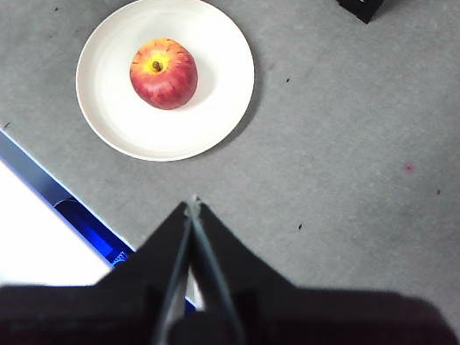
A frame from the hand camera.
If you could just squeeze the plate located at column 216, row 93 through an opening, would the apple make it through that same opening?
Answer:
Yes.
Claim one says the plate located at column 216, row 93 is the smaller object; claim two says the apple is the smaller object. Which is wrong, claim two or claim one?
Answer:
Claim one.
